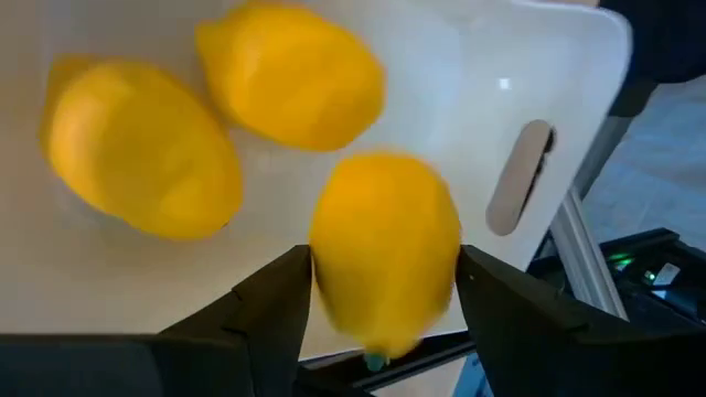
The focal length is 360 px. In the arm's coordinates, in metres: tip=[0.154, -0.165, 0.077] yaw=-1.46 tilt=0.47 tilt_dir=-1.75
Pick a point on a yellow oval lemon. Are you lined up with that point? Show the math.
Yellow oval lemon: pixel (384, 248)
Where the gripper would land: (388, 263)
Error right in the image ≈ -0.006 m
Error up in the image ≈ 0.012 m
Image right, in the arm's axes = (cos(yaw), sin(yaw)) = (cos(-1.46), sin(-1.46)) = (0.111, -0.994)
Image up, in the arm's axes = (-sin(yaw), cos(yaw)) = (0.994, 0.111)
Move = error right × image right + error up × image up = -0.006 × (0.111, -0.994) + 0.012 × (0.994, 0.111) = (0.011, 0.007) m
Target = tip + move = (0.154, -0.165) + (0.011, 0.007) = (0.165, -0.158) m
Distance to move = √(0.011² + 0.007²) = 0.013 m
Lined up (within 0.02 m)? 0.013 < 0.02, so yes
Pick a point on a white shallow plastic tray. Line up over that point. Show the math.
White shallow plastic tray: pixel (530, 66)
Where the gripper would land: (388, 263)
Error right in the image ≈ 0.083 m
Error up in the image ≈ 0.049 m
Image right, in the arm's axes = (cos(yaw), sin(yaw)) = (cos(-1.46), sin(-1.46)) = (0.111, -0.994)
Image up, in the arm's axes = (-sin(yaw), cos(yaw)) = (0.994, 0.111)
Move = error right × image right + error up × image up = 0.083 × (0.111, -0.994) + 0.049 × (0.994, 0.111) = (0.058, -0.077) m
Target = tip + move = (0.154, -0.165) + (0.058, -0.077) = (0.212, -0.242) m
Distance to move = √(0.058² + (-0.077)²) = 0.096 m
Lined up before the move (within 0.02 m)? 0.096 ≥ 0.02, so no
